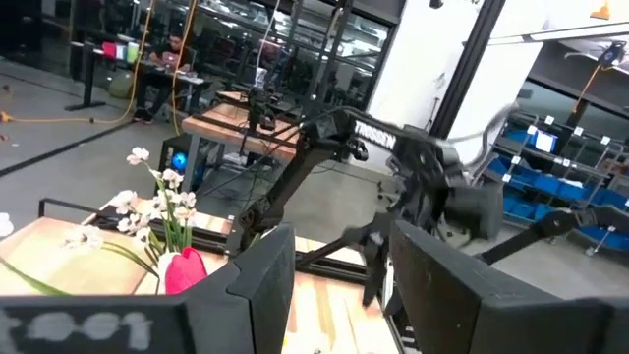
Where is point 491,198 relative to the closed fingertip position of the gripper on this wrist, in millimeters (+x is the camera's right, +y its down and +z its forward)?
(229, 5, 322)

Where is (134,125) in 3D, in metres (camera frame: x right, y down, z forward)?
(-2.328, -0.699, 4.040)

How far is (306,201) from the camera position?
3.683 metres

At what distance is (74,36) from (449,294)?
17.950 ft

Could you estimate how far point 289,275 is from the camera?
0.091 m

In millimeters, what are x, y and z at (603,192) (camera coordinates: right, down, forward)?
(4625, 195, 5070)

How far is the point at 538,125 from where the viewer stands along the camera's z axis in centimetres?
495.4

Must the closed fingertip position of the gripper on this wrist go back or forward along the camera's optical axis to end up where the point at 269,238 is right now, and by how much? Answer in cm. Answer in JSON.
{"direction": "back", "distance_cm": 1.9}

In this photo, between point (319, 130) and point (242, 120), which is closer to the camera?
point (319, 130)

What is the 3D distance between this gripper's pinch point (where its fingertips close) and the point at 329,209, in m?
3.593

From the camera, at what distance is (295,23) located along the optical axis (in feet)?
14.779

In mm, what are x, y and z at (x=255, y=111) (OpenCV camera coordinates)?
(-412, -459, 2135)

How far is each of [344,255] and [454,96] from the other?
0.566 m

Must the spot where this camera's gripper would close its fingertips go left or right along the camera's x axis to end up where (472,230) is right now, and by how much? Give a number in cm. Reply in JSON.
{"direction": "right", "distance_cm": 20.3}

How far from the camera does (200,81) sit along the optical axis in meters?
4.135

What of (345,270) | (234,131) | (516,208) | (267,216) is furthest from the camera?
(516,208)

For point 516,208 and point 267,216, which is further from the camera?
point 516,208

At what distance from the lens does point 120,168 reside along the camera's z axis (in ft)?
9.415

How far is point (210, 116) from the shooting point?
2.244 m

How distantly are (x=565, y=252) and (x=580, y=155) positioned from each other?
1568 millimetres

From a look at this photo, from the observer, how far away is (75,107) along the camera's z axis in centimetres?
384.2

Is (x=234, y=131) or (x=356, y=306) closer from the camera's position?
(x=356, y=306)

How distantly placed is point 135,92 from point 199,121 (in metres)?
2.757

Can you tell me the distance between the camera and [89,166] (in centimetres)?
270.3

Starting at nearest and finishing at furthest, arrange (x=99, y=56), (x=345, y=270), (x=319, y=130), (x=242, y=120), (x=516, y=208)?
(x=319, y=130), (x=345, y=270), (x=242, y=120), (x=99, y=56), (x=516, y=208)

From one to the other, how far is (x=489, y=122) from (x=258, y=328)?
5.152 metres

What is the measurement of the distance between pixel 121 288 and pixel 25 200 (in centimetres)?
228.9
